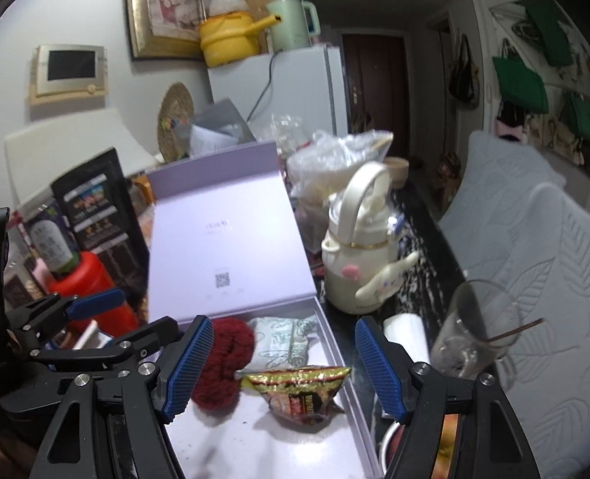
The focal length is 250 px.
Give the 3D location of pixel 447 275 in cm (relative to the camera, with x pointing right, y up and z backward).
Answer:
(26.4, -5.8, -36.2)

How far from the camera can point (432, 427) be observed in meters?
0.05

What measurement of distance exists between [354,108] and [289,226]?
354.5 cm

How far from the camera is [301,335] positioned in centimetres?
26.2

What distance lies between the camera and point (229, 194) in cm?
37.3

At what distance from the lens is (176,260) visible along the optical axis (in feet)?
1.02

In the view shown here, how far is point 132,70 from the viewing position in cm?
47.4

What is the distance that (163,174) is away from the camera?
35.1 centimetres

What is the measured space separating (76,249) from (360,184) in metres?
0.36

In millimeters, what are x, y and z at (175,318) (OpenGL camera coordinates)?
(-149, -98, -270)

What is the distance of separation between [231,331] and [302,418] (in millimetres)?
121

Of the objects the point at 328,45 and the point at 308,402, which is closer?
the point at 308,402

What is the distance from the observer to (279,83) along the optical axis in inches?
30.01

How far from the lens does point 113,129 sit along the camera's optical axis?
443 mm

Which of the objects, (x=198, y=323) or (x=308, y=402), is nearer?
(x=198, y=323)

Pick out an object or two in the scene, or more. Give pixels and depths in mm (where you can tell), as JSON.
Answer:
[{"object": "white printed pouch", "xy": [286, 339], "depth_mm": 240}, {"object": "cream kettle-shaped flask", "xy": [363, 267], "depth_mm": 264}, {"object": "glass mug", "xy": [472, 331]}, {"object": "lilac box", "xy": [363, 446], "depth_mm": 155}, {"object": "shiny brown cereal packet", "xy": [301, 391], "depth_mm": 181}, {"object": "grey sofa", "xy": [528, 259]}]

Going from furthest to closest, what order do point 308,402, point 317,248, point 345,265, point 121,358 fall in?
point 317,248 → point 345,265 → point 308,402 → point 121,358

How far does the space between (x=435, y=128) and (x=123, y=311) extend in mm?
3334
